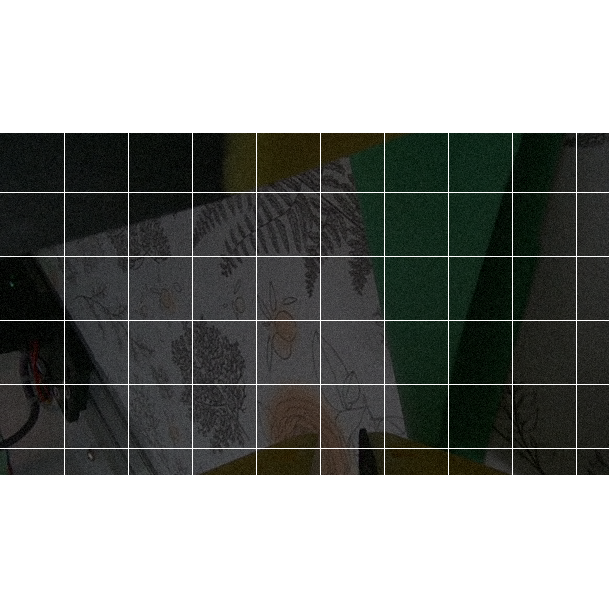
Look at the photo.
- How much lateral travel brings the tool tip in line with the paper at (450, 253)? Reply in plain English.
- To be in line with the paper at (450, 253), the fingertips should slide 0.023 m to the right.
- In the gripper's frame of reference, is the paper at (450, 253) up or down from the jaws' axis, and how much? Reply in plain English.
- For the arm to point straight at the paper at (450, 253), its up/down shift in the gripper's own frame is 0.042 m up.
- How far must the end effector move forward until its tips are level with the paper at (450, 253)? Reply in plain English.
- In the pointing direction, the distance still to close between the jaws and the paper at (450, 253) is 0.014 m.
